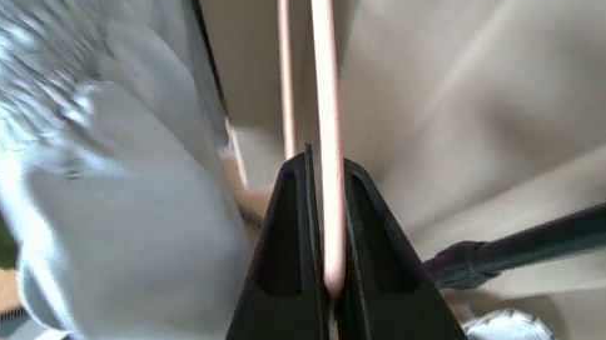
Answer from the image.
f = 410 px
### Work out how far the surface at 431,29 is from the camera's viewpoint. [centimeters]
Its depth is about 36.7 centimetres.

### Who's farther from the camera here, the surface at 526,288 or the surface at 423,61?
The surface at 526,288, it's more distant.

### I'd like the distance from the camera to the surface at 445,48. [centimeters]
It's about 37.6 centimetres away.

### How much is the distance from the surface at 547,126 to the surface at 597,121 (centimeters)?
Just about 4.0 centimetres.

### Camera distance of the surface at 597,121 (centimeters)?
I'd estimate 34.9 centimetres.

### The surface at 547,56 or the surface at 547,126, farther from camera?
The surface at 547,126 is the farther one.

### Let me check the distance from the surface at 547,56 to the surface at 431,29. [centimeters]
Approximately 9.6 centimetres.

